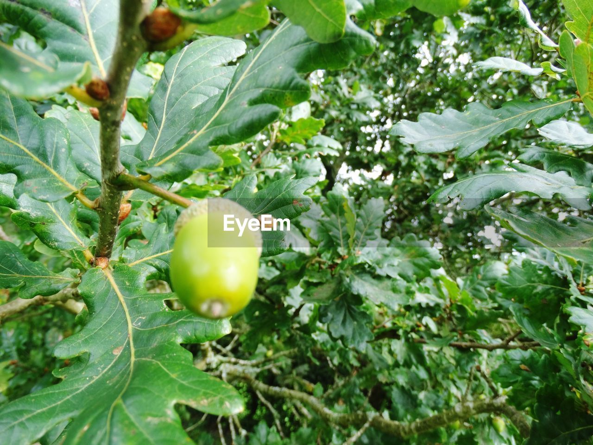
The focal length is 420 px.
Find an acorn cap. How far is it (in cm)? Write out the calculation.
Position in the image: (217, 208)
Edge pixels: (181, 212), (261, 232)
Apparent size = √((261 - 181)² + (232 - 212)²) = 82 px
Actual size ≈ 1.8 cm
Depth = focal length × actual size / apparent size = 420 × 1.8 / 82 = 9.2 cm
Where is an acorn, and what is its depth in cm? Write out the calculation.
Position in the image: (214, 260)
Edge pixels: (211, 199), (217, 318)
Apparent size = √((217 - 211)² + (318 - 199)²) = 119 px
Actual size ≈ 2.3 cm
Depth = focal length × actual size / apparent size = 420 × 2.3 / 119 = 8.1 cm
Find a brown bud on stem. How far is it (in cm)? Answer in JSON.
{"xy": [160, 25], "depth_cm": 7.5}
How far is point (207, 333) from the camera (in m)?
0.119
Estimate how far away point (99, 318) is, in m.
0.126
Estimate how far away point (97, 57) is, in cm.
11.5
